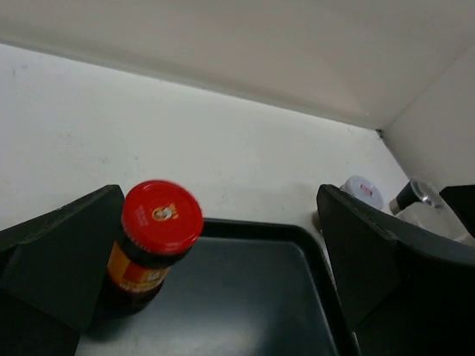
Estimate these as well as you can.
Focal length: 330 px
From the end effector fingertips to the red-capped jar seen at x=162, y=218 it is 12.4 cm.
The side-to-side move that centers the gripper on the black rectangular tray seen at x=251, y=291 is 3.2 cm right.
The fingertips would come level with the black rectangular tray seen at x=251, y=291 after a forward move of 4.7 cm.
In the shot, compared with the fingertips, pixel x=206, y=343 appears lower.
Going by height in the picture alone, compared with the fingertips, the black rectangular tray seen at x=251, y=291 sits lower.
